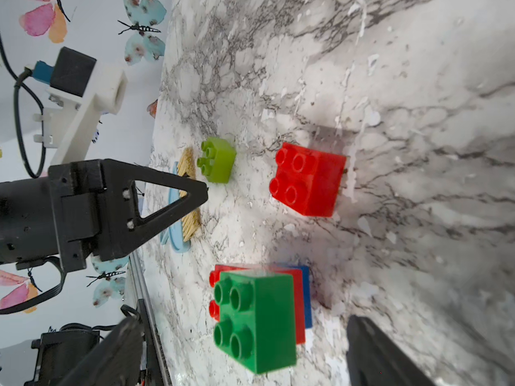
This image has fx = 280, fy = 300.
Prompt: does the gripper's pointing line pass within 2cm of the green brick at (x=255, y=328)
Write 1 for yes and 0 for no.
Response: 1

